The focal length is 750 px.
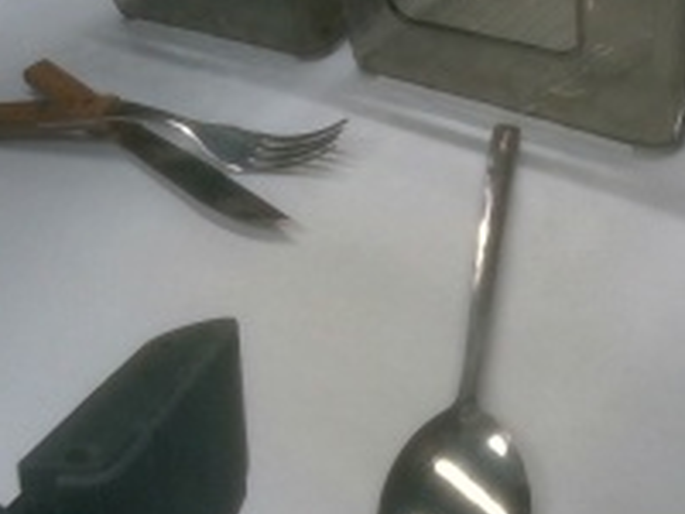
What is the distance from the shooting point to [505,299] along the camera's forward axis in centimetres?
22.2

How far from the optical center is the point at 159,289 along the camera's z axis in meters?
0.263

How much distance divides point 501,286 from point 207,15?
0.754ft

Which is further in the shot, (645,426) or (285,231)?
(285,231)

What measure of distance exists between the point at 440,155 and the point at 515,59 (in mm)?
44

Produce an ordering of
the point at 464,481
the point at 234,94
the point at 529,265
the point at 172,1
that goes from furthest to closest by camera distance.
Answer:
the point at 172,1, the point at 234,94, the point at 529,265, the point at 464,481

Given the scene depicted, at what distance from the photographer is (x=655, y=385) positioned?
18.7 cm

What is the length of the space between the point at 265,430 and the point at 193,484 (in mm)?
130

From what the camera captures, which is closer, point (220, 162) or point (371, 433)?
point (371, 433)

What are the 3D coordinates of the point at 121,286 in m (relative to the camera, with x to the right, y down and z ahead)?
(-0.075, 0.011, 0.269)

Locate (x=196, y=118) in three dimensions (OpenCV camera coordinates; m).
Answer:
(-0.062, -0.060, 0.340)

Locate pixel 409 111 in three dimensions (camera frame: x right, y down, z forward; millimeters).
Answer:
(28, -59, 306)

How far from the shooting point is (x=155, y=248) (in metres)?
0.280

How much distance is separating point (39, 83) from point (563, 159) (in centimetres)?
25.6

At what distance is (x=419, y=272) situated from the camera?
23.9 centimetres

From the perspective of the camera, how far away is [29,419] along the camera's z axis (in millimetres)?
235

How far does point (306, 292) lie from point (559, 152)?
0.344 feet

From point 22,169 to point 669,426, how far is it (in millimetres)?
284

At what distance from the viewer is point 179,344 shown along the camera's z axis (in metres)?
0.091

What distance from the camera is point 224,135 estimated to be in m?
0.315

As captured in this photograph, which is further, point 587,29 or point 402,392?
point 587,29

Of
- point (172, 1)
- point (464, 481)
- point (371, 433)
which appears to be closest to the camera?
point (464, 481)

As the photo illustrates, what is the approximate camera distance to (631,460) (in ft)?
0.570
